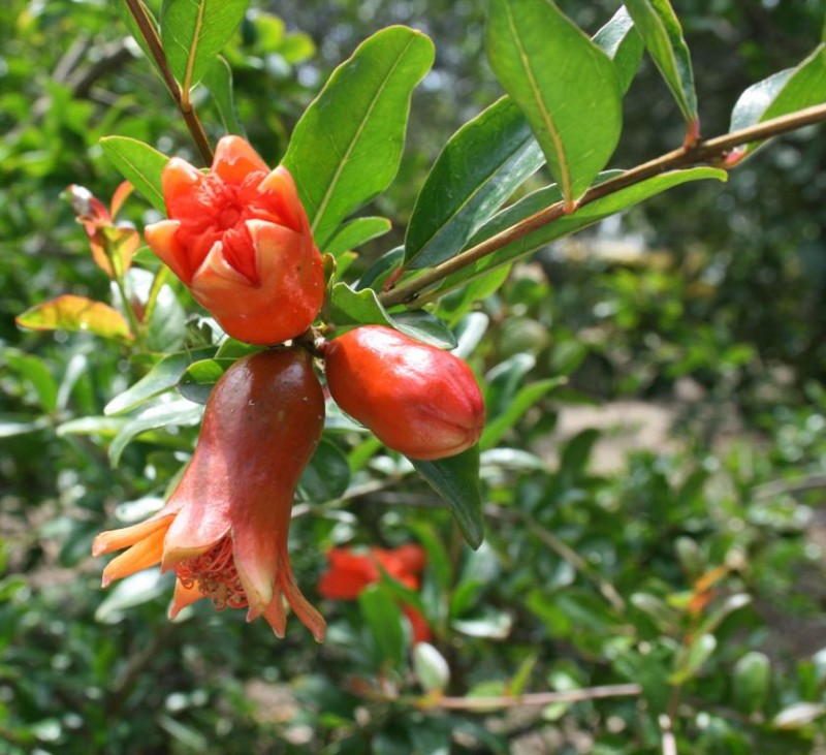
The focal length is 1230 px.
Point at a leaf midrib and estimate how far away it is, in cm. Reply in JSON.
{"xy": [357, 137], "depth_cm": 19.9}
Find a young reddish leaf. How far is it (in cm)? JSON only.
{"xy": [76, 317], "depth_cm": 23.8}
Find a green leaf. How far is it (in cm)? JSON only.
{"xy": [565, 221], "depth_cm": 18.5}
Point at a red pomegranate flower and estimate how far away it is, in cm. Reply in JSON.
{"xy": [236, 495], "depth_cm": 17.8}
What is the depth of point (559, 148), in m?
0.174
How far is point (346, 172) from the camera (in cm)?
20.2
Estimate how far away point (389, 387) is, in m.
0.176
